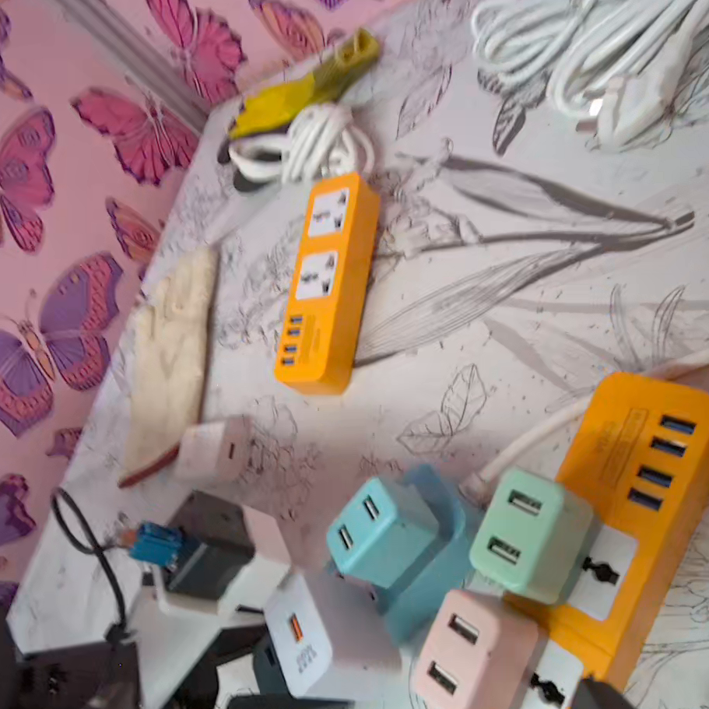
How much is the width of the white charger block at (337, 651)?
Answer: ~2.1 inches.
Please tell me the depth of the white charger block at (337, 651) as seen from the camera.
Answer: ~8.8 inches.
